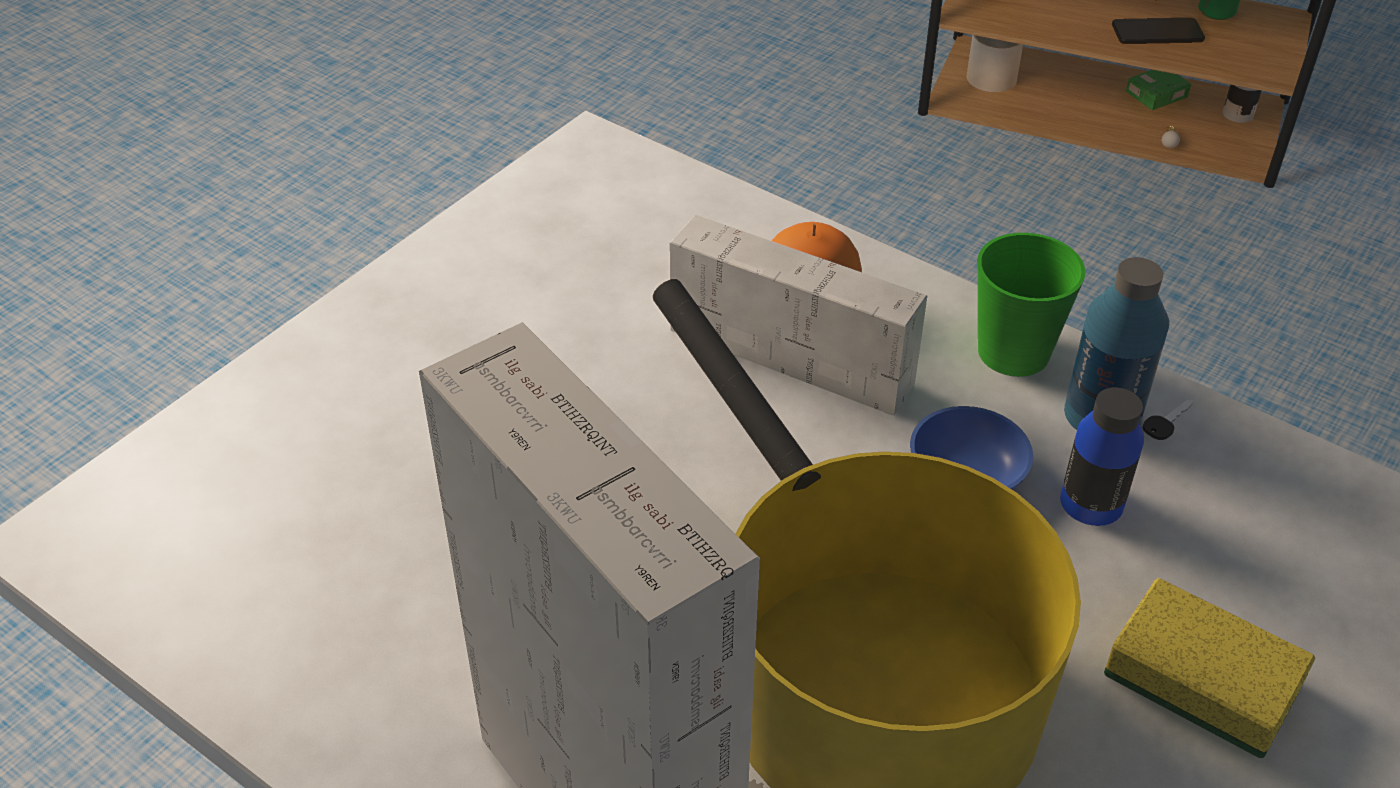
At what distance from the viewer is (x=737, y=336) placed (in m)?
1.149

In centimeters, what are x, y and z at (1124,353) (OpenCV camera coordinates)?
(29.0, -2.8, 104.2)

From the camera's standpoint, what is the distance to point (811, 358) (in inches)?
44.23

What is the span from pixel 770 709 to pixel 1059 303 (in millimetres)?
406

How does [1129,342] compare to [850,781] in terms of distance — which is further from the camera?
[1129,342]

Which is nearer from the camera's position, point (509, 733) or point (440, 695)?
point (509, 733)

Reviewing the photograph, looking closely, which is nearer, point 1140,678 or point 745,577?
point 745,577

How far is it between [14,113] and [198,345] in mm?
750

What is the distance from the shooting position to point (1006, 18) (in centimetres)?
254.9

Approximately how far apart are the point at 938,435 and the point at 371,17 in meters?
2.097

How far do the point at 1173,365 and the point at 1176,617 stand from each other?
1331 mm

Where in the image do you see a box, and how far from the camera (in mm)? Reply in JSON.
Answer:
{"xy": [803, 313], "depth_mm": 1098}

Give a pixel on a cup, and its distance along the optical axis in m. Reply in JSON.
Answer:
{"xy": [1020, 321], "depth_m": 1.100}

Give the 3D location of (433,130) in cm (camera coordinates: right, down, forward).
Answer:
(-45.8, -45.3, 262.1)

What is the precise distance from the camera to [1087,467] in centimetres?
101.2

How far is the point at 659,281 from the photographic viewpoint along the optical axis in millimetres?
1226

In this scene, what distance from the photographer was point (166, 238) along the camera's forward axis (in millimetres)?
2407

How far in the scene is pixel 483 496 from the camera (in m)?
0.705

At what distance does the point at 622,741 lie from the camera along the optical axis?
69.3 centimetres
